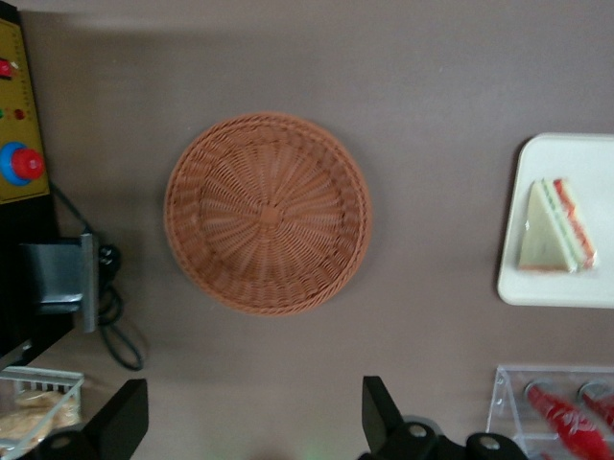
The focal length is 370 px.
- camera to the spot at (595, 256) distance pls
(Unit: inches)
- Approx. 19.2 inches.
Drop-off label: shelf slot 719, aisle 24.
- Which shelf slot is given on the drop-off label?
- Slot 719
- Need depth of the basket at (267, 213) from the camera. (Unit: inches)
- Approx. 22.3 inches.
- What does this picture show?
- A view down onto a grey surface with a round wicker basket in the middle, a sandwich on a white tray to the right, red drink containers in a clear bin, and a yellow control panel at the left.
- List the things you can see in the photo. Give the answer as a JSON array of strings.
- ["round wicker basket", "white tray", "triangular sandwich", "clear container", "red bottles or cans", "white plastic basket", "yellow panel with red button", "black cable", "black gripper parts"]
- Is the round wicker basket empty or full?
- Empty
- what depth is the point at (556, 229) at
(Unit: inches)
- Approx. 20.1 inches.
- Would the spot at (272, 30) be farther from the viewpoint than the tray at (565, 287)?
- Nope.
